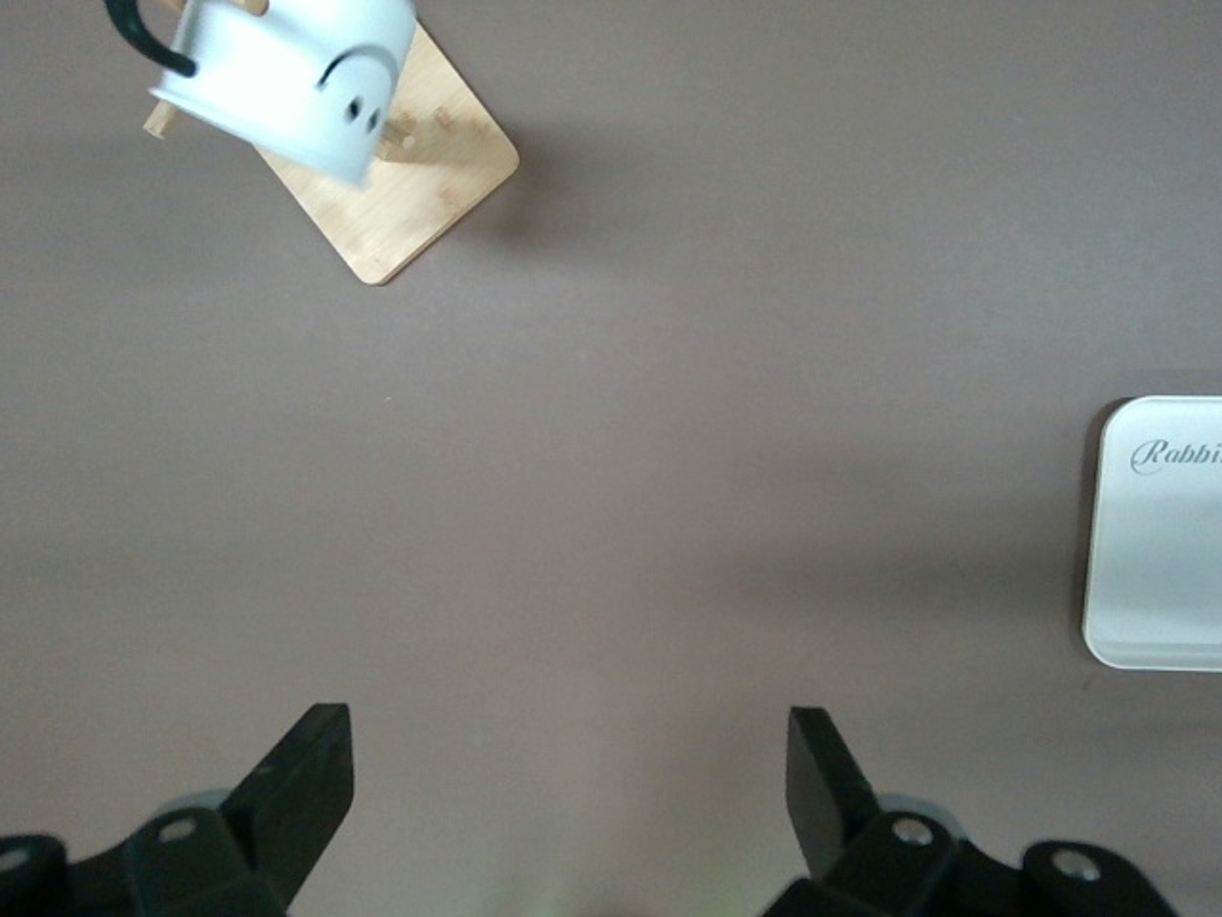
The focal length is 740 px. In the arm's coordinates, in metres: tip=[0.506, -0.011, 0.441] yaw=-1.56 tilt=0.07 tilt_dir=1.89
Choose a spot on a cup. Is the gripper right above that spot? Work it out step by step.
Cup: pixel (294, 77)
Spot straight below the gripper: (640, 483)
Offset right in the image ≈ -0.133 m
Offset up in the image ≈ 0.212 m
Image right, in the arm's axes = (cos(yaw), sin(yaw)) = (cos(-1.56), sin(-1.56)) = (0.011, -1.000)
Image up, in the arm's axes = (-sin(yaw), cos(yaw)) = (1.000, 0.011)
Move = offset right · image right + offset up · image up = -0.133 · (0.011, -1.000) + 0.212 · (1.000, 0.011) = (0.211, 0.135) m
Target = tip + move = (0.506, -0.011) + (0.211, 0.135) = (0.717, 0.124) m
Distance to move = √(0.211² + 0.135²) = 0.250 m
Lined up (within 0.02 m)? 0.250 ≥ 0.02, so no
